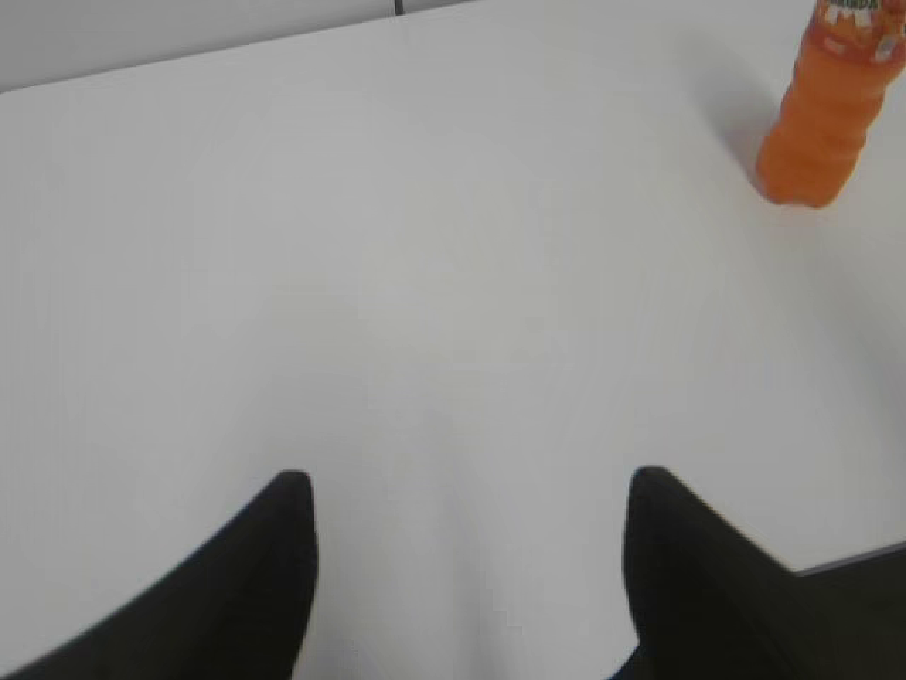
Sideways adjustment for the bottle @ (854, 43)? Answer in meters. right 0.201 m
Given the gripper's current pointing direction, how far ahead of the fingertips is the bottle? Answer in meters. roughly 0.288 m
